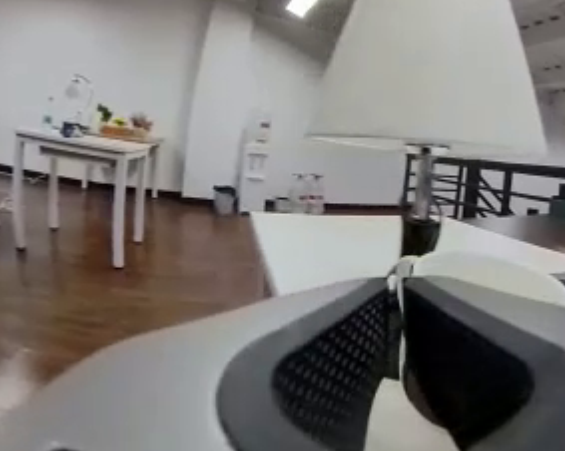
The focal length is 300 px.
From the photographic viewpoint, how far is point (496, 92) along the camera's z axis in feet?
0.47

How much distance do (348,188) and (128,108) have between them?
2924mm

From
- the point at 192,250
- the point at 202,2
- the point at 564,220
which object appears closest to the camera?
the point at 564,220

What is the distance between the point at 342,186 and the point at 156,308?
9.831 feet

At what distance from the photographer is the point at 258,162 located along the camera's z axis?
136.77 inches

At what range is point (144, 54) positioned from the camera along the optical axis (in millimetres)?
3195

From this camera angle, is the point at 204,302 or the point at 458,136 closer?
the point at 458,136

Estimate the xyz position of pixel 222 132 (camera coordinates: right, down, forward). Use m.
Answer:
(-0.728, -1.032, 3.498)

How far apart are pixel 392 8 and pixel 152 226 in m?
2.89

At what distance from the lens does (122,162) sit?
178.2cm

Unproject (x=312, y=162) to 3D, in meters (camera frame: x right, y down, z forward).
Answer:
(0.369, -0.805, 3.905)

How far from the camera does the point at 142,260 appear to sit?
2133 millimetres

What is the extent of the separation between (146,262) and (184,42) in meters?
2.58

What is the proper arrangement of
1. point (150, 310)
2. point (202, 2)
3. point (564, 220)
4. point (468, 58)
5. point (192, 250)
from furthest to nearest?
1. point (202, 2)
2. point (192, 250)
3. point (150, 310)
4. point (564, 220)
5. point (468, 58)

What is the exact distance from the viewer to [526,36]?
8.022 ft

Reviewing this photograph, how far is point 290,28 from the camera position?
331.7 cm

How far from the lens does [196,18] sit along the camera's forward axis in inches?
124.09

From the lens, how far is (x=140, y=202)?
93.41 inches

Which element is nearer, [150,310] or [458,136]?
[458,136]

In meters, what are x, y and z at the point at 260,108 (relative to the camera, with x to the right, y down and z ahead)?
(-0.319, -1.379, 3.554)

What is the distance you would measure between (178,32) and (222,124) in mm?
1229

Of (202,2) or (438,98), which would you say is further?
(202,2)

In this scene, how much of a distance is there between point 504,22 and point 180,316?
1.72 metres
